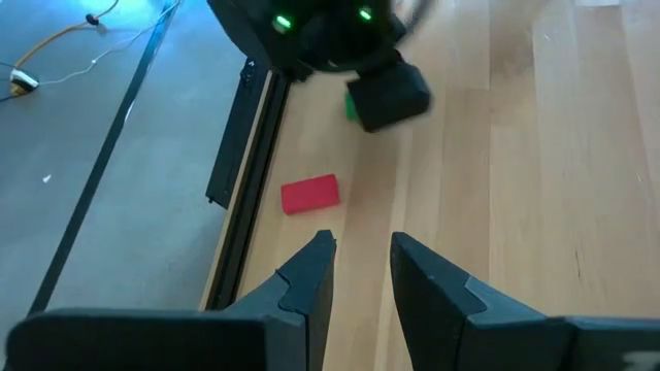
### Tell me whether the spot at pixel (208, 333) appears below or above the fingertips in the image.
below

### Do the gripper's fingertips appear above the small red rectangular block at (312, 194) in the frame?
no

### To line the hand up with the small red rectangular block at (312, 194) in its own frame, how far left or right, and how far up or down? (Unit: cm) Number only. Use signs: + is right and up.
[-3.3, -7.0]

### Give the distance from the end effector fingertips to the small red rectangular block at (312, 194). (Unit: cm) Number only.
24.9

